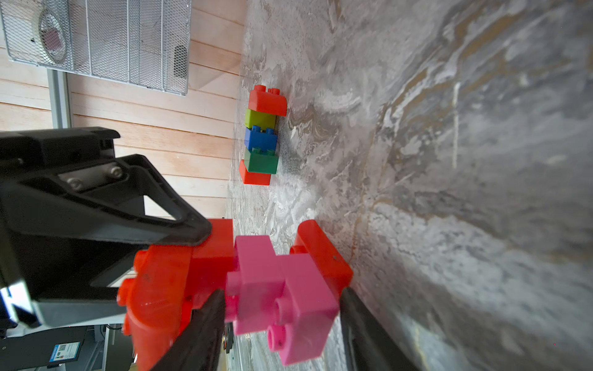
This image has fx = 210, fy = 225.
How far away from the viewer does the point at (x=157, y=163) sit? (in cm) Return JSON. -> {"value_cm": 63.5}
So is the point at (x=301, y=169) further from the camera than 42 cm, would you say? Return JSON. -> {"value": false}
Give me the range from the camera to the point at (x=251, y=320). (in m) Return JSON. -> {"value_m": 0.094}
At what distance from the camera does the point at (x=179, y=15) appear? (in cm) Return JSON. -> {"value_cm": 48.0}
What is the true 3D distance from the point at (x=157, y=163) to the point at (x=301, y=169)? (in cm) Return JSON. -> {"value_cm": 61.5}
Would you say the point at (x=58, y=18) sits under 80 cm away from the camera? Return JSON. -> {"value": true}
